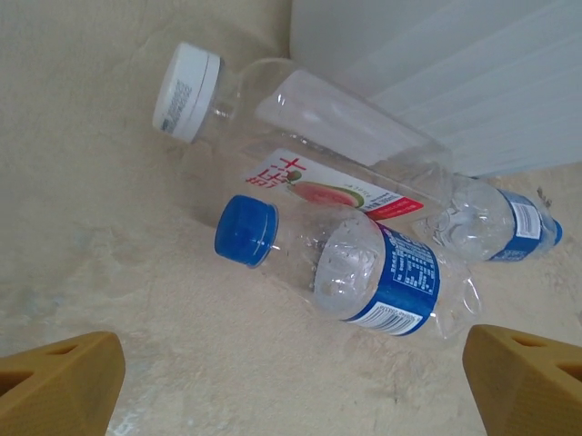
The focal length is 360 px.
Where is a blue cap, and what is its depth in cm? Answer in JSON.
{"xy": [249, 222], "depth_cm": 15.7}
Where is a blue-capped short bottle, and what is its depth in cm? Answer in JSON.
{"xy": [366, 276], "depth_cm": 16.5}
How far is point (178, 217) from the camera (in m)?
0.180
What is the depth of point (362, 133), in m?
0.178
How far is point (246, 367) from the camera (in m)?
0.186
